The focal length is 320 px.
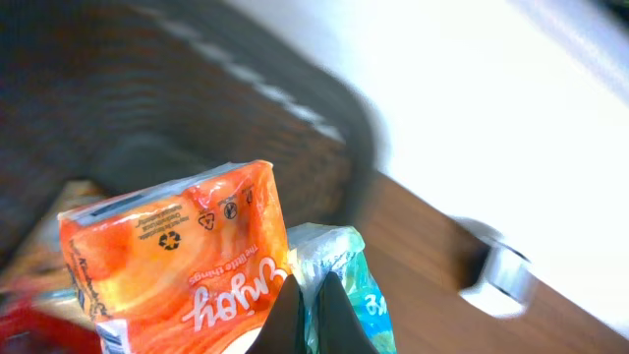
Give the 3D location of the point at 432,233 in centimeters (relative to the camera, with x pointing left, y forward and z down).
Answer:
(-24.2, 65.5, 11.5)

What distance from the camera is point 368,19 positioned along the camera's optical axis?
0.42 m

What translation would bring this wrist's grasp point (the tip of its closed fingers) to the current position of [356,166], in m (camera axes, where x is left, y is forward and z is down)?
(-0.037, 0.189, -0.043)

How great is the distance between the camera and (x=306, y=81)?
0.949ft

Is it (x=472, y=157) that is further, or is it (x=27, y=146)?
(x=472, y=157)

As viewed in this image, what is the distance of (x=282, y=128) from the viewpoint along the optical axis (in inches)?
13.73

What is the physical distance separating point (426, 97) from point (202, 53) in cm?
32.6

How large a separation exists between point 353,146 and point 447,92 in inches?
9.67

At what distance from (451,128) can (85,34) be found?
1.578ft

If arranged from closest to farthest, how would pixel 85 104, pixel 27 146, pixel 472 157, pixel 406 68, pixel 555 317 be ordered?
pixel 27 146
pixel 85 104
pixel 406 68
pixel 472 157
pixel 555 317

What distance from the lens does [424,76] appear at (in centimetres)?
45.4

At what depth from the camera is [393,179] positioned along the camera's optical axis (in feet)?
2.17

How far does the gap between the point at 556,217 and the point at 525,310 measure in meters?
0.25

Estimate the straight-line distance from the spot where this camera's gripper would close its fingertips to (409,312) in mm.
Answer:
544

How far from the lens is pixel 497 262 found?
599mm

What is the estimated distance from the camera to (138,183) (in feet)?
1.40

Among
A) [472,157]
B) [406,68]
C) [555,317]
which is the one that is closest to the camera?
[406,68]

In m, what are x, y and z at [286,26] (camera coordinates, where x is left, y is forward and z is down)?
(0.044, 0.478, -0.228)

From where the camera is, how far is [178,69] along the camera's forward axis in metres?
0.34

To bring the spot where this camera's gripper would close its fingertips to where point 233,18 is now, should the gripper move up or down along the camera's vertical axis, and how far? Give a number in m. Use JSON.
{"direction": "up", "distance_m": 0.169}

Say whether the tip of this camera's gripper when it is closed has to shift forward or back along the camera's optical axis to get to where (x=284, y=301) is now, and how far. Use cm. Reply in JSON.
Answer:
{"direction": "back", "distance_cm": 2.0}

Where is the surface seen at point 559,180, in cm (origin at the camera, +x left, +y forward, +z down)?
(-38.6, 50.0, 0.5)

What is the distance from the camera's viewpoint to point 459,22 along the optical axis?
378 millimetres

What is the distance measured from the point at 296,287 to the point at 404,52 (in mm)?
427

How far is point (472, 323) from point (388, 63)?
20.31 inches

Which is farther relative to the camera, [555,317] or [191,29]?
[555,317]

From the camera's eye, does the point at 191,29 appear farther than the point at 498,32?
No
